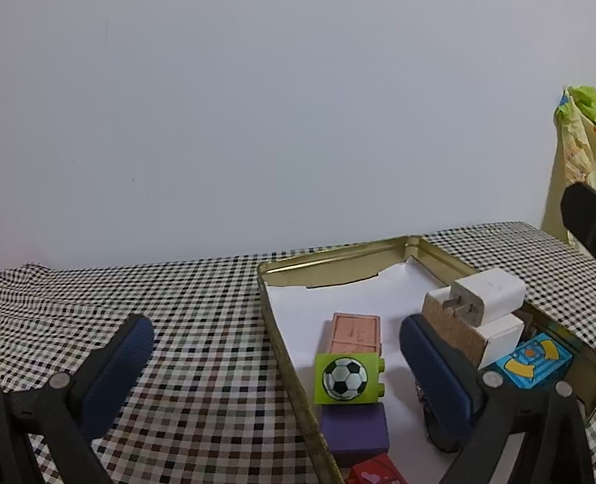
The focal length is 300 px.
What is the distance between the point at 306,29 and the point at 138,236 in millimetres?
387

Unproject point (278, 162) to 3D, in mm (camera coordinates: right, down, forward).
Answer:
(-26, -109, 398)

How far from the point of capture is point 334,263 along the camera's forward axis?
309 millimetres

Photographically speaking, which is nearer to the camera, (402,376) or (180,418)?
(180,418)

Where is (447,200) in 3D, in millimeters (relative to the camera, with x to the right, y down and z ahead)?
(252, -67, 451)

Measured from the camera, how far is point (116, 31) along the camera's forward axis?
0.951ft

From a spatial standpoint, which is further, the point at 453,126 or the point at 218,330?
the point at 453,126

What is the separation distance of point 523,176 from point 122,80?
712 mm

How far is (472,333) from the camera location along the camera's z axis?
15.3 centimetres

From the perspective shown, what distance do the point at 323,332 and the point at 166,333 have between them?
0.152 m

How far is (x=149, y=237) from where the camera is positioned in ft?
1.363

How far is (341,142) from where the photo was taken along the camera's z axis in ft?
1.295

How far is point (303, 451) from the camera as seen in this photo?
14.9 cm

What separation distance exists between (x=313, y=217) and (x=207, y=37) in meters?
0.298

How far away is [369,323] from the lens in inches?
9.03

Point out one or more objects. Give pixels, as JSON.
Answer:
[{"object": "gold tin", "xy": [284, 352]}]

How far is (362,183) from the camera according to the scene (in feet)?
1.385

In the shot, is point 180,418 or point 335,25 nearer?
point 180,418
